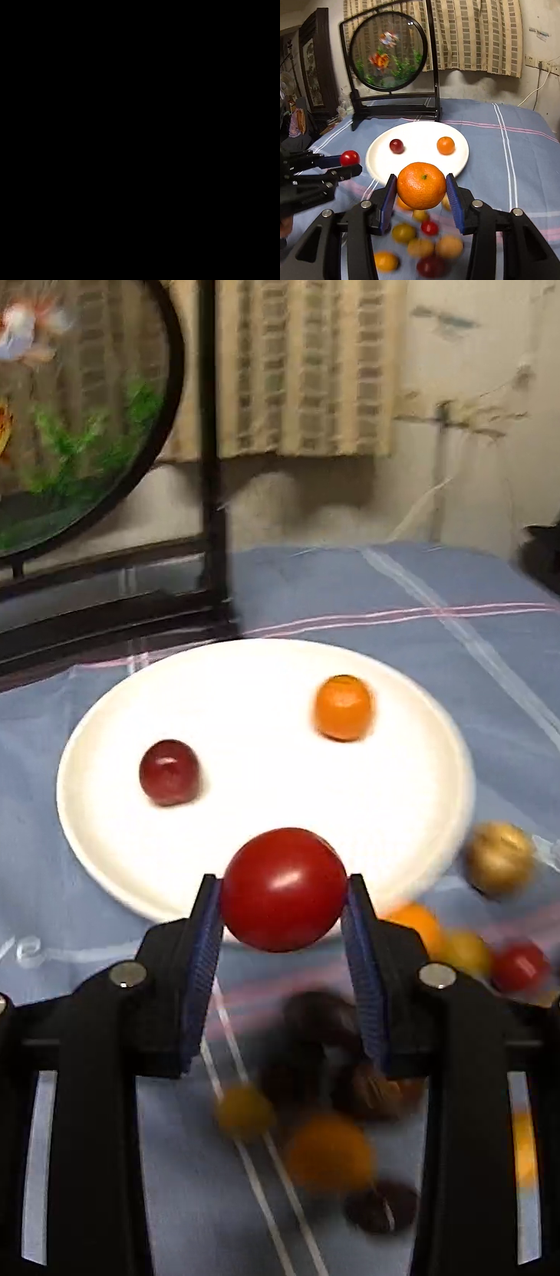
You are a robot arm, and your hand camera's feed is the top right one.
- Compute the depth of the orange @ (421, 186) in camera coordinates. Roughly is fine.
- The camera sees the orange @ (421, 186) at a depth of 0.10 meters.
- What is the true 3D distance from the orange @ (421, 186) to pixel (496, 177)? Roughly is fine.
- The distance from the orange @ (421, 186) to pixel (496, 177) is 0.24 meters.
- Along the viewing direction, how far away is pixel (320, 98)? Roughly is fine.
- The photo places pixel (320, 98) at a depth of 1.32 meters.
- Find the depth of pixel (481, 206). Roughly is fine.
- From the lens, pixel (481, 206) is about 0.07 meters away.
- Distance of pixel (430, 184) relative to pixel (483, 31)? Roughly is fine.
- Measured in 3D, the distance from pixel (483, 31) to pixel (430, 184) is 1.01 meters.
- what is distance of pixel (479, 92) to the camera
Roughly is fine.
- The distance between the camera and pixel (479, 92) comes out to 0.97 meters.
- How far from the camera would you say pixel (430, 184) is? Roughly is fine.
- Pixel (430, 184) is at a depth of 0.10 meters.
